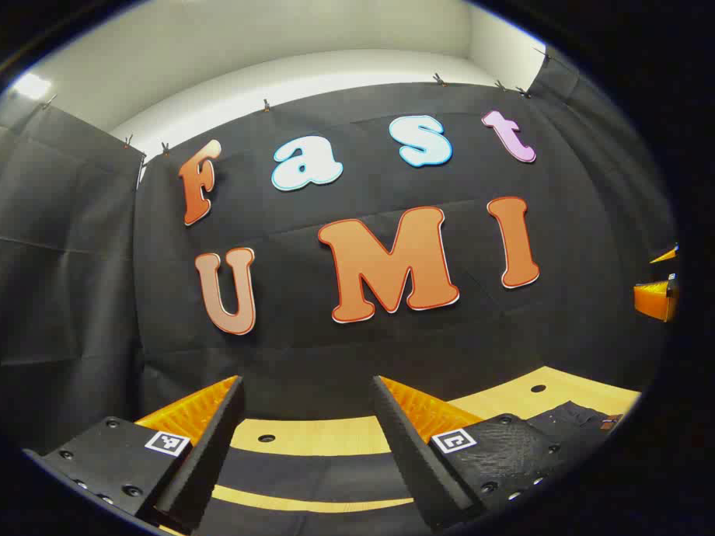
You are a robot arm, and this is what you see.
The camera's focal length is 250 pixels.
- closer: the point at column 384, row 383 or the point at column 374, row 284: The point at column 384, row 383
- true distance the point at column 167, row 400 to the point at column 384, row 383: 1116 millimetres
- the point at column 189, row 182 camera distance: 808 millimetres
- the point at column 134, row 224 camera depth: 774 millimetres
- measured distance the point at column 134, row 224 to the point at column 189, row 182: 364 millimetres
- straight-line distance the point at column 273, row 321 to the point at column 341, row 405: 384 millimetres
